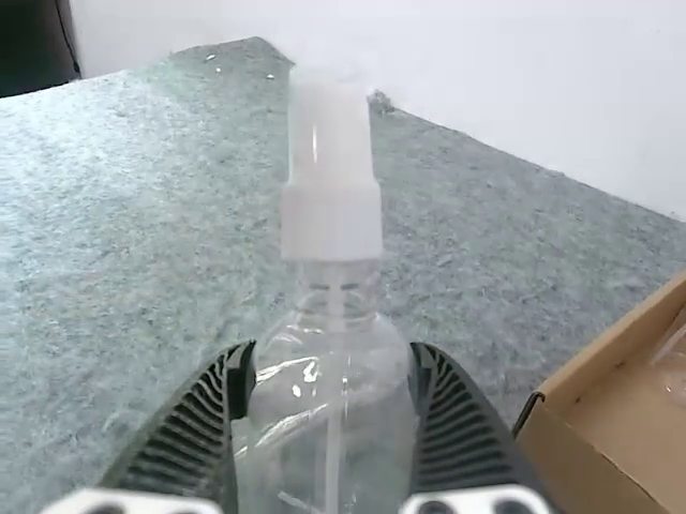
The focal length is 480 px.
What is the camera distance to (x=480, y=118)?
46.2 centimetres

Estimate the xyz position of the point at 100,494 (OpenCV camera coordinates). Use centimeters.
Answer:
(-3.8, 3.5, 7.2)

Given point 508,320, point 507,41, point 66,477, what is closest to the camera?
point 66,477

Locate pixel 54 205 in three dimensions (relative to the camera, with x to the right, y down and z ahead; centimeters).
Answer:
(-20.9, -3.7, 34.0)

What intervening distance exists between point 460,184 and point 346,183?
0.293 m

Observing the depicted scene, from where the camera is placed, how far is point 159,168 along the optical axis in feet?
1.233

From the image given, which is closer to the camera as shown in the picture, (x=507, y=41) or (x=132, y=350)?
(x=132, y=350)

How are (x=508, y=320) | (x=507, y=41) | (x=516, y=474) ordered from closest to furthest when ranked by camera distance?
(x=516, y=474)
(x=508, y=320)
(x=507, y=41)

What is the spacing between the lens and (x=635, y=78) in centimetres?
36.1

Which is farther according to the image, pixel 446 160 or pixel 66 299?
pixel 446 160

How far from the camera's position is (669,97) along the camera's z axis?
352mm

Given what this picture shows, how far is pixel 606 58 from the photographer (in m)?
0.367

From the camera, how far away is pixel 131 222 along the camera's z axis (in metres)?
0.329

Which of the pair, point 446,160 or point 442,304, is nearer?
point 442,304

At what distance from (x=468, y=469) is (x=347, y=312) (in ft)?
0.161

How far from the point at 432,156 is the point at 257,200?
164mm

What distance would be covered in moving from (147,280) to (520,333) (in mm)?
222

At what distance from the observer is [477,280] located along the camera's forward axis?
1.016 feet

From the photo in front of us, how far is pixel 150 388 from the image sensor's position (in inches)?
9.42

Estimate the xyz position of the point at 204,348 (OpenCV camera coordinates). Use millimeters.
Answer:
(-78, 48, 257)

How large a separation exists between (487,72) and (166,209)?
0.301 meters

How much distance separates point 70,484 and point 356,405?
16.2 cm

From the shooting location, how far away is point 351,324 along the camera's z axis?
0.120 metres
